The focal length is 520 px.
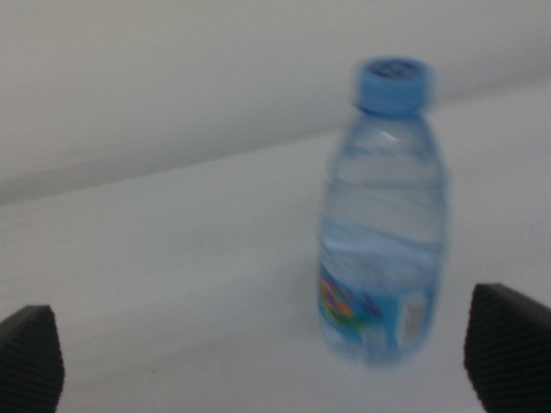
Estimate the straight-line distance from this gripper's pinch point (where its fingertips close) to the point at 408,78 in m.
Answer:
0.147

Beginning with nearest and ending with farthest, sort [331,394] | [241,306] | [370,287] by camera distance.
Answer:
1. [370,287]
2. [331,394]
3. [241,306]

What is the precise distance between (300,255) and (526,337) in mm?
307

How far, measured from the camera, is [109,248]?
0.415 m

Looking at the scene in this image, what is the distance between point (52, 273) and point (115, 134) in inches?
6.79

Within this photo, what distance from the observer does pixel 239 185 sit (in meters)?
0.481

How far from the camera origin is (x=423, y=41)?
0.560 metres

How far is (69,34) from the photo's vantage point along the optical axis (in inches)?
17.68

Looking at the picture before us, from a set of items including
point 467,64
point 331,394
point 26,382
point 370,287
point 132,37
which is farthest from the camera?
point 467,64

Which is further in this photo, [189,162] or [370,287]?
[189,162]

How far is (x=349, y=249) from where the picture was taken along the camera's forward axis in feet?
0.876

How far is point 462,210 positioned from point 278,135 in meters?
0.220

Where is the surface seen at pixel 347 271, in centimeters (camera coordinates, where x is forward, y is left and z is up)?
(27.0, -3.7, -3.3)

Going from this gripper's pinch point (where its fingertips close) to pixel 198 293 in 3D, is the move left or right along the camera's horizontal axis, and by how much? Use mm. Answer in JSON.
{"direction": "left", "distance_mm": 53}

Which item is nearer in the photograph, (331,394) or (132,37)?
(331,394)

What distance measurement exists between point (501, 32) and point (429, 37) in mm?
88

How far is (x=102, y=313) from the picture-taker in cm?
35.7

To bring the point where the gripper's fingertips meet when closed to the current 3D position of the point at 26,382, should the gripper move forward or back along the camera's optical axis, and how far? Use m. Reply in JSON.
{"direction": "back", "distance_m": 0.038}

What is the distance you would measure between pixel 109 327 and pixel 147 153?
0.234m

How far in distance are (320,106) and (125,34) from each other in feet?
0.705

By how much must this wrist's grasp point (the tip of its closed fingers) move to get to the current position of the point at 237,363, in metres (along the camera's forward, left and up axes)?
(0.203, 0.021, -0.068)

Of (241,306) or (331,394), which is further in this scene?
(241,306)

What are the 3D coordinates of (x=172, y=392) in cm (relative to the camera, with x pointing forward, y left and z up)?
(30.5, 6.1, -11.0)

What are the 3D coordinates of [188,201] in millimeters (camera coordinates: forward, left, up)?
(465, 78, 5)

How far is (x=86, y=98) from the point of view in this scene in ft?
1.588

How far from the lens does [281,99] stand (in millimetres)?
547

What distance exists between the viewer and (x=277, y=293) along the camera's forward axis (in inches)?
14.51
